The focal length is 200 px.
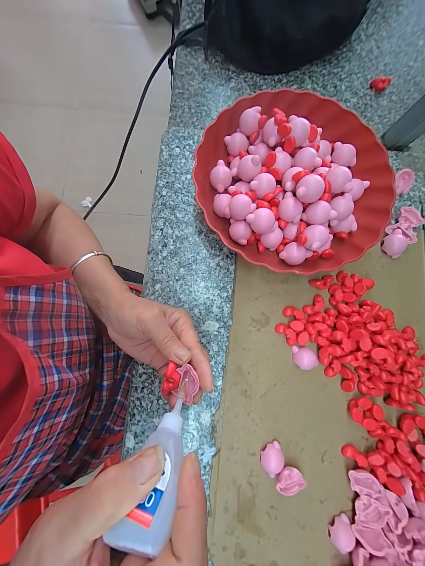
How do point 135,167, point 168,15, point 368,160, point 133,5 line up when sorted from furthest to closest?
point 133,5 > point 168,15 > point 135,167 > point 368,160

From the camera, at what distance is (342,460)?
25.1cm

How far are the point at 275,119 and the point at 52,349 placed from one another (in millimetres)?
349

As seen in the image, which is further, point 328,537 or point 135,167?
point 135,167

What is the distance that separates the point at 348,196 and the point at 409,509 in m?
0.36

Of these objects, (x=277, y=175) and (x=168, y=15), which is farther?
(x=168, y=15)

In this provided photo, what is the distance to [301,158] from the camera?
10.20 inches

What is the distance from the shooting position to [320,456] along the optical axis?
0.827ft

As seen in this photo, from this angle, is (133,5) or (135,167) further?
(133,5)

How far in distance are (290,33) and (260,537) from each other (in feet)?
2.21

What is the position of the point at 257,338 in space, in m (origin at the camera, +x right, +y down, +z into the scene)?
(0.058, 0.072, 0.269)

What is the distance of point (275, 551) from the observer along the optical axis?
0.23 m

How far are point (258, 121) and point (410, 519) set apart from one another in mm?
498

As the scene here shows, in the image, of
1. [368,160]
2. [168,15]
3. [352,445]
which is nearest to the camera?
[352,445]

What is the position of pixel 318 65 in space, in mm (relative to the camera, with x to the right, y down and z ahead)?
(189, -386, 363)

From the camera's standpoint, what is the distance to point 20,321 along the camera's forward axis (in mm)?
164

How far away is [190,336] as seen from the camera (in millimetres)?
219

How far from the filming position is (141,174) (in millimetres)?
1125

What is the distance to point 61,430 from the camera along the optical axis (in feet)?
0.62

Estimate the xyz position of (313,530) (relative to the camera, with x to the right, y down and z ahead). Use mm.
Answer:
(118, 289, 240)

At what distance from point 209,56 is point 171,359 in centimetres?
49.2

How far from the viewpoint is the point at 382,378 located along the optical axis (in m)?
0.26

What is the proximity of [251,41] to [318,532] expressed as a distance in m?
0.69
